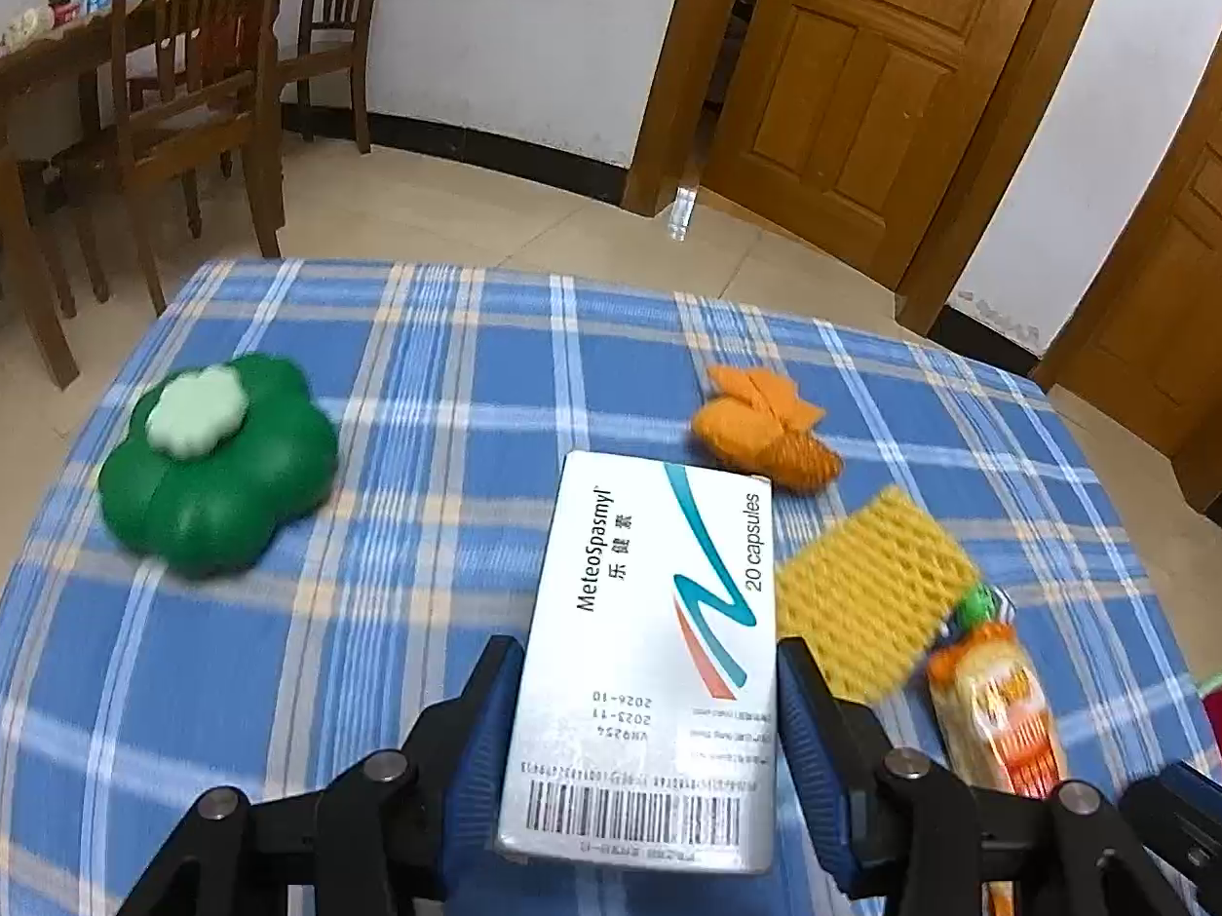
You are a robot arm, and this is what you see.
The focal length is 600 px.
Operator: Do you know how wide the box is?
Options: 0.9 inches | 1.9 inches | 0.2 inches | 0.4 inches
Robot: 1.9 inches
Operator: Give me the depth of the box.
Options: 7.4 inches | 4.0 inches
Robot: 4.0 inches
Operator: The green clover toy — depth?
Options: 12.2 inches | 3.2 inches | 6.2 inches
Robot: 6.2 inches
